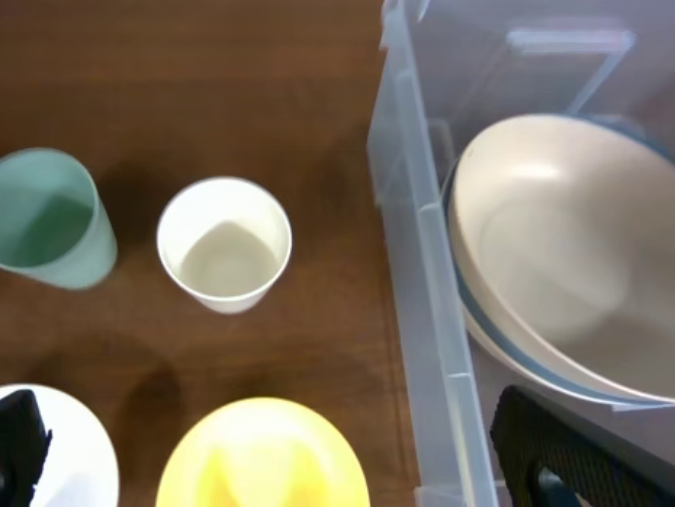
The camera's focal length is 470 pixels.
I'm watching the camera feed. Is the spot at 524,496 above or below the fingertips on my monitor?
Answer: Below
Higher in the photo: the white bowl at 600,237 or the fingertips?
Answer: The white bowl at 600,237
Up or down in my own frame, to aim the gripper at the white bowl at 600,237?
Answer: Down
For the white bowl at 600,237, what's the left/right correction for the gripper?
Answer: 257 mm right
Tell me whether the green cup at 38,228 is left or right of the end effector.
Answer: Left
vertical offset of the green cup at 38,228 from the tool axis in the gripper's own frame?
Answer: 65 mm down
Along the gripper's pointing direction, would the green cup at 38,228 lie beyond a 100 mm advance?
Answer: Yes
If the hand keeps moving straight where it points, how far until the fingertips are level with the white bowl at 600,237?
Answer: About 264 mm
